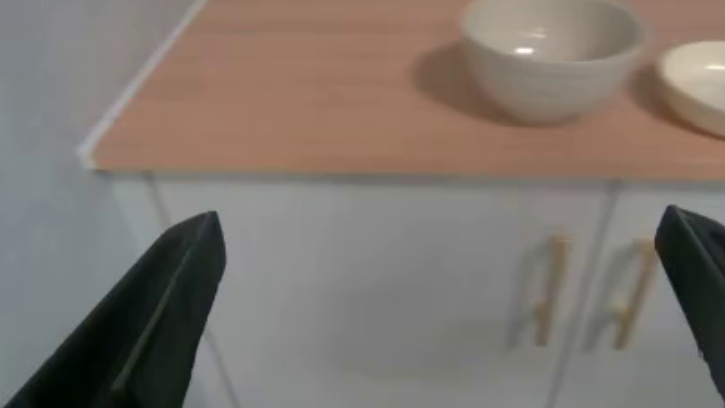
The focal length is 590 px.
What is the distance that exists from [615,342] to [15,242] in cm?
46.8

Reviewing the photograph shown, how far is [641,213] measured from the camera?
41.3 centimetres

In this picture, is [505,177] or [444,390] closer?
[505,177]

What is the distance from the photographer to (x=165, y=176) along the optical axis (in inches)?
17.69

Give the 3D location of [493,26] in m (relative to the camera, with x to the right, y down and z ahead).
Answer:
(0.107, -0.143, 0.483)

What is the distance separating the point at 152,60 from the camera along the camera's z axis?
53.2cm

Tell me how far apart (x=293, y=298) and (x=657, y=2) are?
478mm

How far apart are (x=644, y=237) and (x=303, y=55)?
320 millimetres

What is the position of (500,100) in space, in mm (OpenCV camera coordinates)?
(100, -74, 425)

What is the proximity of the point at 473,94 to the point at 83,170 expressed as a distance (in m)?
0.296

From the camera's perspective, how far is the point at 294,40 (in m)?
0.551

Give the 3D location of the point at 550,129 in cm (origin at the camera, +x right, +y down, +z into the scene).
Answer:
(13.5, -5.3, 41.8)

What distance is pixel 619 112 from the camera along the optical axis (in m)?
0.430

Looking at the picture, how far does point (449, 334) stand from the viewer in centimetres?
51.6

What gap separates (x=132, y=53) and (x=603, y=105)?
374 mm

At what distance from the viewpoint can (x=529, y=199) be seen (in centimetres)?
41.7

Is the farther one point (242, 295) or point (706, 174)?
point (242, 295)

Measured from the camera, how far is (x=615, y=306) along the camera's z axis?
47.2 centimetres

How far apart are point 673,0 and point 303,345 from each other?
0.514 m

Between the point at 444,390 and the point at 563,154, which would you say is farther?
the point at 444,390

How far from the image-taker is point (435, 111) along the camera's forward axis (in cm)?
44.7
